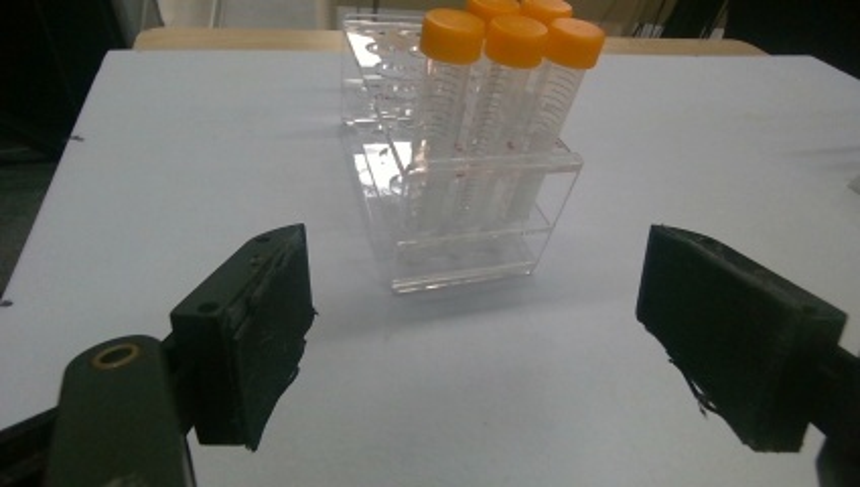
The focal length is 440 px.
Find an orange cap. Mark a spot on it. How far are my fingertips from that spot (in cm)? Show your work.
Where the fingertips would meet: pixel (468, 251), depth ≈ 11.2 cm
Orange cap: pixel (453, 27), depth ≈ 14.1 cm
Ahead = object depth − fingertip depth = 14.1 − 11.2 = 2.9 cm
Right of the fingertips ≈ -0.2 cm
Down from the fingertips ≈ -7.1 cm
Straight-line distance = √(ahead² + right² + down²) = √(2.9² + (-0.2)² + (-7.1)²) = 7.7 cm
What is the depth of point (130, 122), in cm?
28.3
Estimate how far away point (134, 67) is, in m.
0.33
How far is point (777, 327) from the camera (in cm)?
6.5
